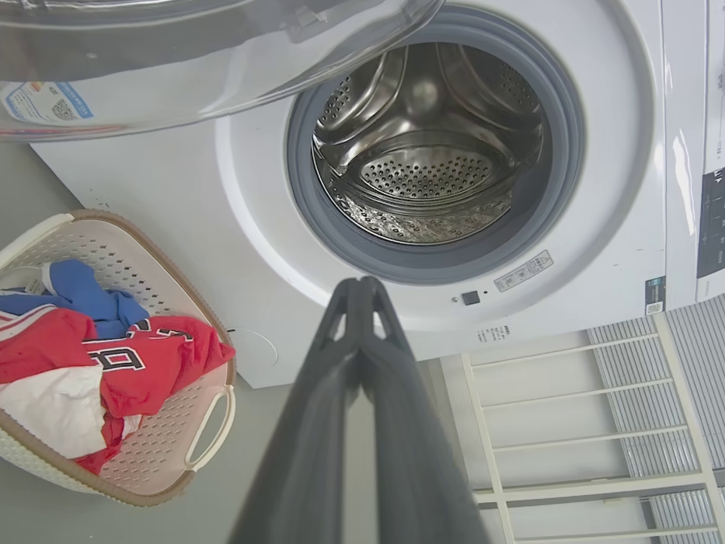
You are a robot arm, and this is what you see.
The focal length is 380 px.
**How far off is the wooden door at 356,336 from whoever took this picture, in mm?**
can't see any wooden door

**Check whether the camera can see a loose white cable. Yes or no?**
no

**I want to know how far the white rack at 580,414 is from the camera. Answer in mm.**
1586 millimetres

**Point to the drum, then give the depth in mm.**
426,149, 810 millimetres

